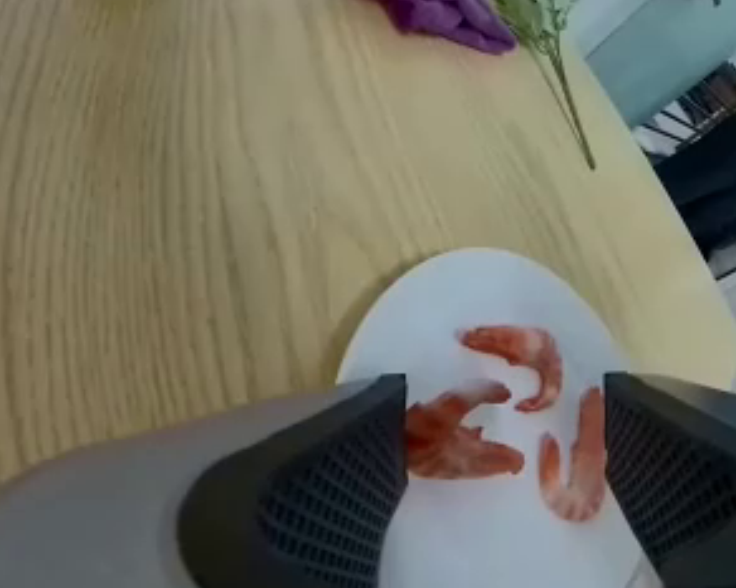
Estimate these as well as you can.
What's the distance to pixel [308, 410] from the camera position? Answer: 8.7 cm.
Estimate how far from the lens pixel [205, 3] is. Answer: 14.5 cm.
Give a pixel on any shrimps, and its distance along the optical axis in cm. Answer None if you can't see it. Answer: [515, 352], 14.5 cm
